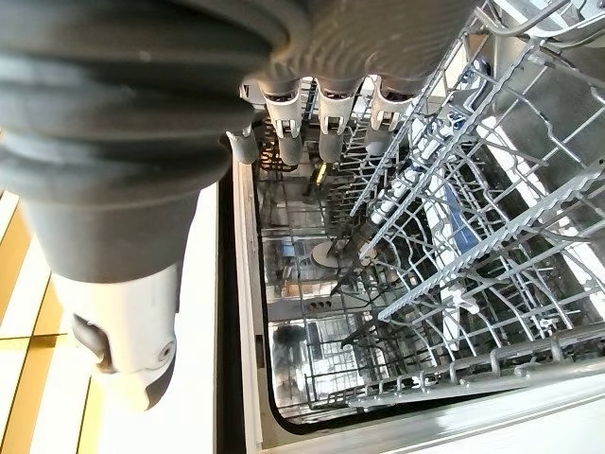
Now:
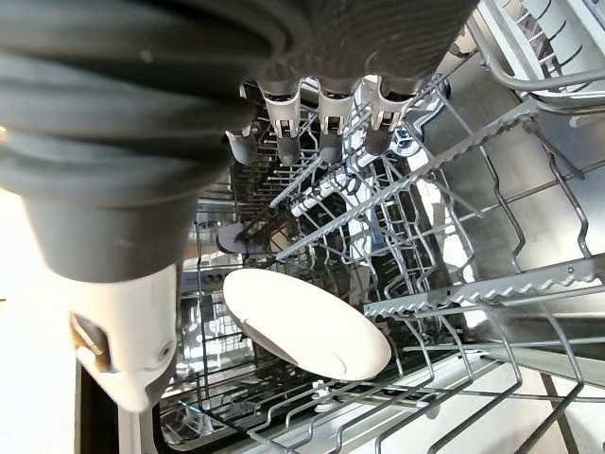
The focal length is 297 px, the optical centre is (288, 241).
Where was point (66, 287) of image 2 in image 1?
on the gripper
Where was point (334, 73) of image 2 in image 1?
on the gripper
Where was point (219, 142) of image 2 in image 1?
on the gripper
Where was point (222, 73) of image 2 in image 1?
on the gripper
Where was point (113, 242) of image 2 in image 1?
on the gripper
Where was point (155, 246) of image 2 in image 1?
on the gripper
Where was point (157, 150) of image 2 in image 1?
on the gripper
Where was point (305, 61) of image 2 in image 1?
on the gripper
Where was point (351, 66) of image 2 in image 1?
on the gripper
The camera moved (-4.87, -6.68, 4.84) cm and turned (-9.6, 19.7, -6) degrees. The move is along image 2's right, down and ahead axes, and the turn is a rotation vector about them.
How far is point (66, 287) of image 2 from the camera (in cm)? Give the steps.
Same point in image 1: it moves with the camera, so can't triangulate
Depth ≈ 6.4 cm
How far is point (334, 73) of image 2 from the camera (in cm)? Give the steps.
Same point in image 1: it moves with the camera, so can't triangulate
Depth ≈ 8.2 cm
